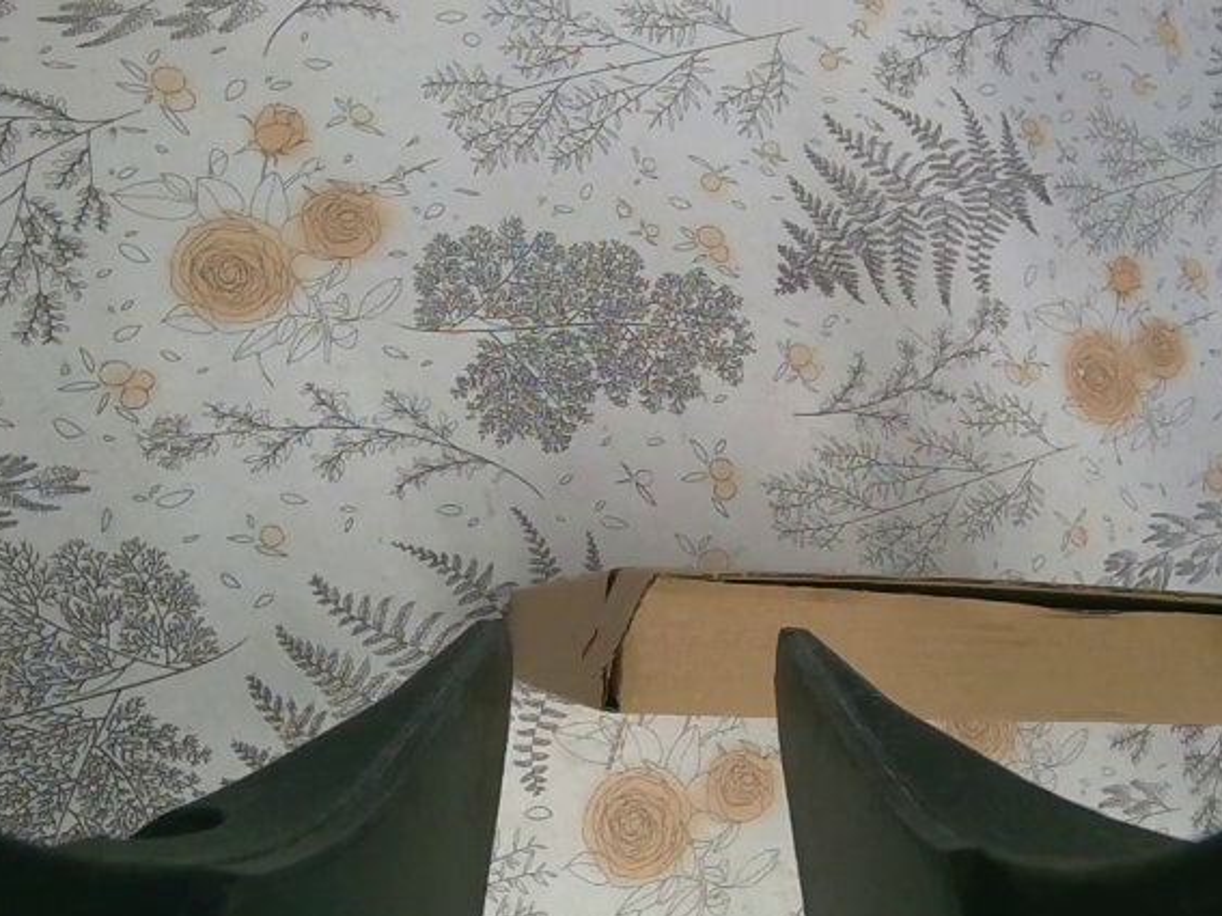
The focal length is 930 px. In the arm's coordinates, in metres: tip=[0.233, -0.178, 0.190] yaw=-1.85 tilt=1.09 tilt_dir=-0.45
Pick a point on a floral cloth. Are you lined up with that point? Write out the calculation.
Floral cloth: at (304, 317)
Where the gripper would land, going straight down: (551, 665)
Error right in the picture ≈ -0.069 m
Error up in the picture ≈ 0.123 m
Picture right, in the arm's axes = (cos(yaw), sin(yaw)) = (cos(-1.85), sin(-1.85)) = (-0.276, -0.961)
Picture up, in the arm's axes = (-sin(yaw), cos(yaw)) = (0.961, -0.276)
Move = error right × picture right + error up × picture up = -0.069 × (-0.276, -0.961) + 0.123 × (0.961, -0.276) = (0.137, 0.032) m
Goal = tip + move = (0.233, -0.178) + (0.137, 0.032) = (0.370, -0.146) m
Length of the move = √(0.137² + 0.032²) = 0.141 m
Lined up (within 0.02 m)? 0.141 ≥ 0.02, so no
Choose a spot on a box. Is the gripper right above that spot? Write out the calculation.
Box: at (634, 636)
Where the gripper would land, going straight down: (551, 665)
Error right in the picture ≈ 0.011 m
Error up in the picture ≈ 0.004 m
Picture right, in the arm's axes = (cos(yaw), sin(yaw)) = (cos(-1.85), sin(-1.85)) = (-0.276, -0.961)
Picture up, in the arm's axes = (-sin(yaw), cos(yaw)) = (0.961, -0.276)
Move = error right × picture right + error up × picture up = 0.011 × (-0.276, -0.961) + 0.004 × (0.961, -0.276) = (0.001, -0.012) m
Goal = tip + move = (0.233, -0.178) + (0.001, -0.012) = (0.234, -0.190) m
Length of the move = √(0.001² + (-0.012)²) = 0.012 m
Lined up (within 0.02 m)? 0.012 < 0.02, so yes
